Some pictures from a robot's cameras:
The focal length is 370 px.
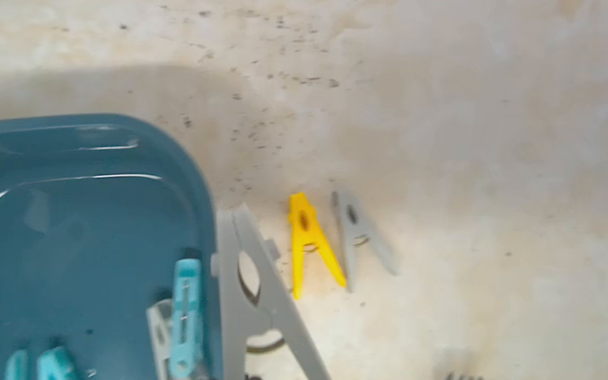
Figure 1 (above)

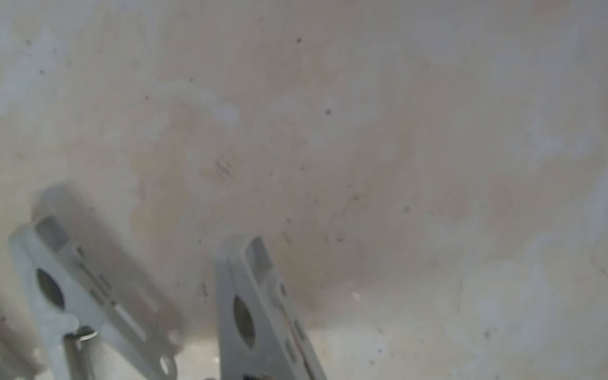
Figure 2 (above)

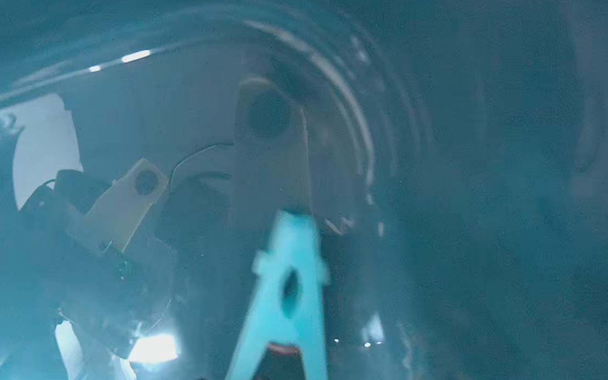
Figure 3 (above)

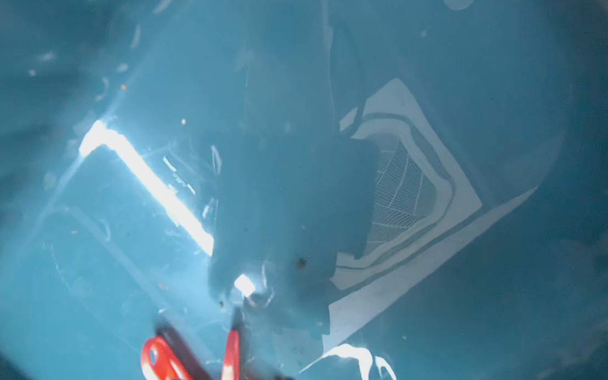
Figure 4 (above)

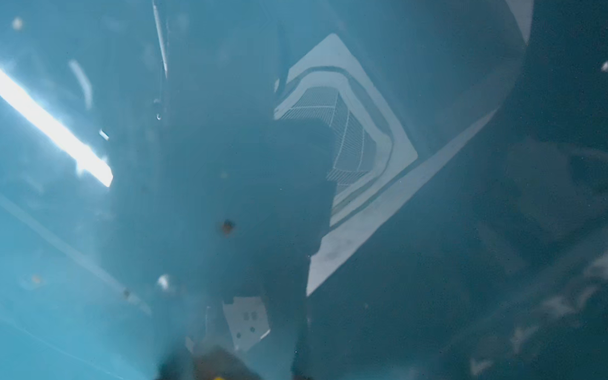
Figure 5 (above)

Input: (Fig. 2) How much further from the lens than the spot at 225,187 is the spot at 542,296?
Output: 32 millimetres.
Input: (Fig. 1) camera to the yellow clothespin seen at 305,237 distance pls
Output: 212 millimetres.
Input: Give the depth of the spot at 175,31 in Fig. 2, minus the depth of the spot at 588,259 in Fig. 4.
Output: -22 millimetres.
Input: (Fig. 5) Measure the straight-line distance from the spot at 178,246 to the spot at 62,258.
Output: 25 millimetres.
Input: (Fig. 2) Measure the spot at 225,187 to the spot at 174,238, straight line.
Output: 19 millimetres.
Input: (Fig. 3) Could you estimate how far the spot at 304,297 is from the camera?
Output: 88 millimetres.
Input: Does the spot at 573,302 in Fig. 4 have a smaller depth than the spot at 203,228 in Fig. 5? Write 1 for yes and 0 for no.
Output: 0
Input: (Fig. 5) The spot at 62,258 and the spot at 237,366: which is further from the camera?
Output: The spot at 237,366.
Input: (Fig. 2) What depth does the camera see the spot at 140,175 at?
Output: 90 millimetres.
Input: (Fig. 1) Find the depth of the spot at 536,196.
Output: 247 millimetres.
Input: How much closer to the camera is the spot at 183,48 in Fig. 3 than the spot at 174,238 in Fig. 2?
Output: 23 millimetres.
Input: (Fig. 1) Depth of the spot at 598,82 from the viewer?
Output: 257 millimetres.
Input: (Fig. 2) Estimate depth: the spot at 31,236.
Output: 79 millimetres.
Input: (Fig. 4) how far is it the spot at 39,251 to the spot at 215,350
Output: 63 millimetres.
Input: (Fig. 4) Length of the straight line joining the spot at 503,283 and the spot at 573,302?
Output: 17 millimetres.
